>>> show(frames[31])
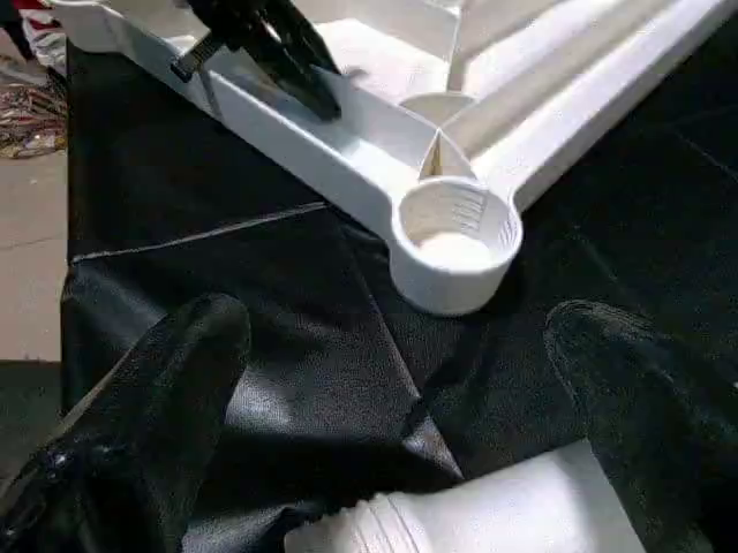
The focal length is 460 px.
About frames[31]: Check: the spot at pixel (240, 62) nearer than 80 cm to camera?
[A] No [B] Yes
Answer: [B] Yes
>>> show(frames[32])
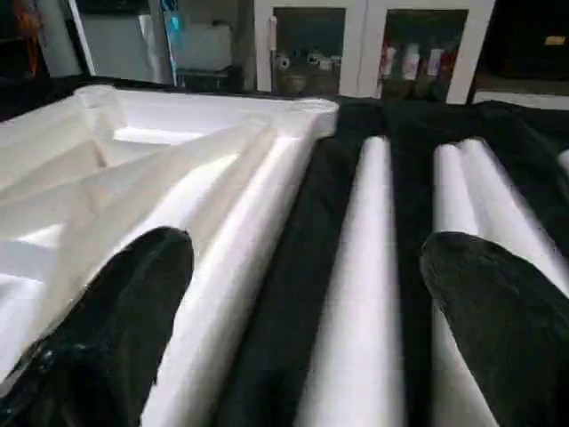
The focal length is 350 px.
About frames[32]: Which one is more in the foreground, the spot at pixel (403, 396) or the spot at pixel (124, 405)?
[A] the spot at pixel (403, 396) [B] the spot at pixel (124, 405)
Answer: [B] the spot at pixel (124, 405)
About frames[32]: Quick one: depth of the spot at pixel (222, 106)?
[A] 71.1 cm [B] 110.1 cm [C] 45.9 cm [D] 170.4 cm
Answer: [C] 45.9 cm
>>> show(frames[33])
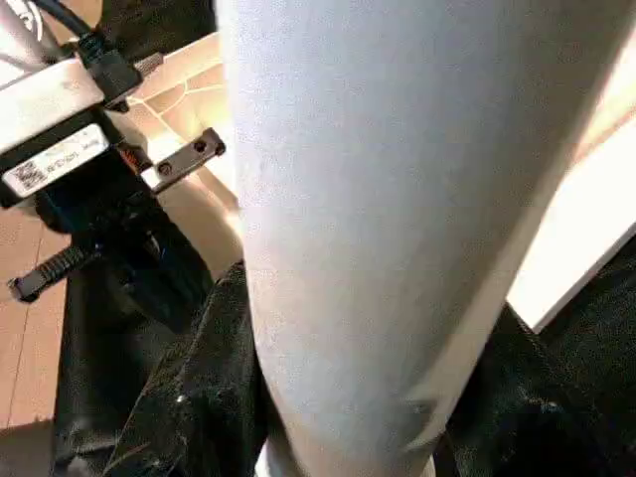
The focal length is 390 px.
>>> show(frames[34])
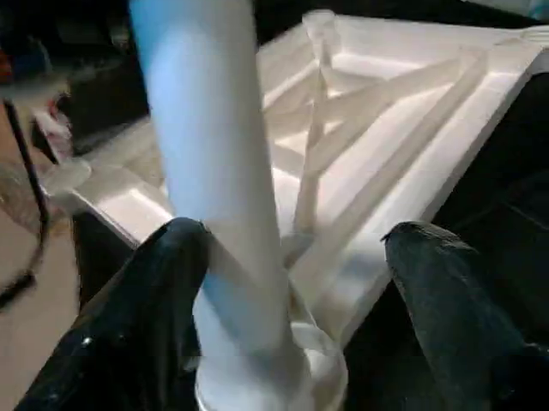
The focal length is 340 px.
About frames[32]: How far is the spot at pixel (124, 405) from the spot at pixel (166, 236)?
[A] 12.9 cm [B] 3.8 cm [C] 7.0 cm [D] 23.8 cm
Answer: [B] 3.8 cm
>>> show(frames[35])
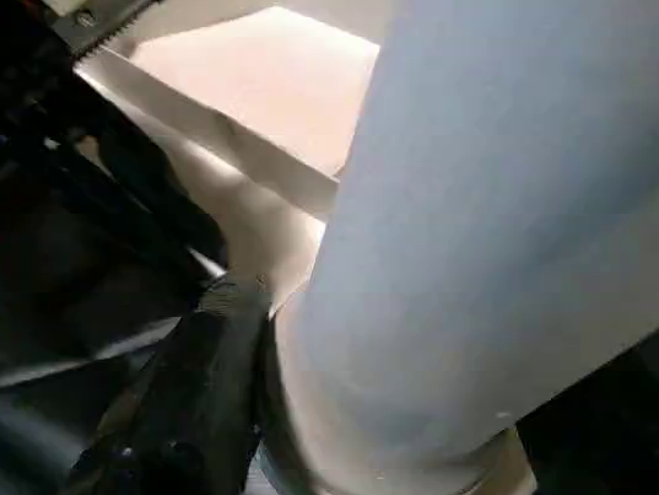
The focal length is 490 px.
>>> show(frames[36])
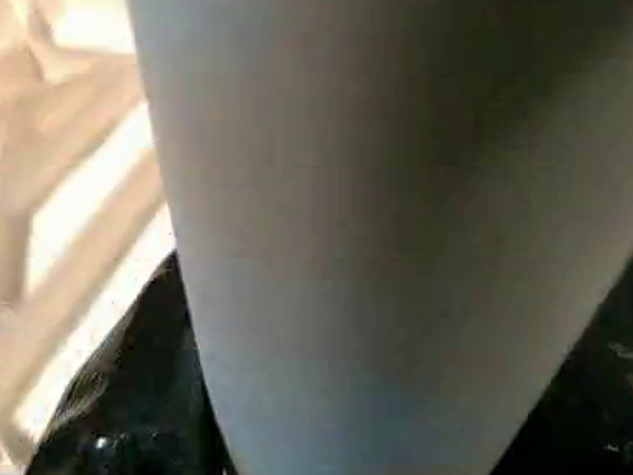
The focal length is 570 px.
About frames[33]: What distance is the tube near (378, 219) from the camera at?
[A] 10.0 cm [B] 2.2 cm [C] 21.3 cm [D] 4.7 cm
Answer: [D] 4.7 cm
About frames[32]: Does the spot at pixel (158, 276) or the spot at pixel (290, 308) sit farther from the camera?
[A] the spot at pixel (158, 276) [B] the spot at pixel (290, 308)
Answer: [B] the spot at pixel (290, 308)
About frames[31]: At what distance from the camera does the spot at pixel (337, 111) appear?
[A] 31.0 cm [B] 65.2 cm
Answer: [A] 31.0 cm
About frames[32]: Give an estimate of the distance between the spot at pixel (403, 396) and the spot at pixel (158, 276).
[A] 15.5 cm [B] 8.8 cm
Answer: [A] 15.5 cm
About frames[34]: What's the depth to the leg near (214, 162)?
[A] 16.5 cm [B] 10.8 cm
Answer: [B] 10.8 cm
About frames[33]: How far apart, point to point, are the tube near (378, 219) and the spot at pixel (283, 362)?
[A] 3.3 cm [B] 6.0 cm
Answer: [A] 3.3 cm
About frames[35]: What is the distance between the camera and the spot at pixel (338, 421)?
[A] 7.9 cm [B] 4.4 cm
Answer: [A] 7.9 cm
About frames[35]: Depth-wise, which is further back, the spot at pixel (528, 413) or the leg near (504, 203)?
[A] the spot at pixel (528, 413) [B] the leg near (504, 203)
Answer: [A] the spot at pixel (528, 413)
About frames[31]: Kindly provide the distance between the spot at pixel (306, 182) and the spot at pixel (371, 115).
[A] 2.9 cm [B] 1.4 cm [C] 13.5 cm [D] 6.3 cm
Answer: [D] 6.3 cm
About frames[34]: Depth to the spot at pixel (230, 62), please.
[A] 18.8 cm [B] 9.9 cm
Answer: [B] 9.9 cm
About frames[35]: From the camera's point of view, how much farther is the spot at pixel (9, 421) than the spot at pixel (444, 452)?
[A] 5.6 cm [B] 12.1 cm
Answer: [B] 12.1 cm
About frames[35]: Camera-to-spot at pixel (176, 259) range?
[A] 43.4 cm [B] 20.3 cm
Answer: [B] 20.3 cm
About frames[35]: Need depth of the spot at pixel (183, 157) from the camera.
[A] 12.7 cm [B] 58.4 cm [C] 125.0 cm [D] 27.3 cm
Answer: [D] 27.3 cm
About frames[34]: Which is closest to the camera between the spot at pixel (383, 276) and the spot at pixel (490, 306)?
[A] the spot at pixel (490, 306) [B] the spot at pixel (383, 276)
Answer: [A] the spot at pixel (490, 306)
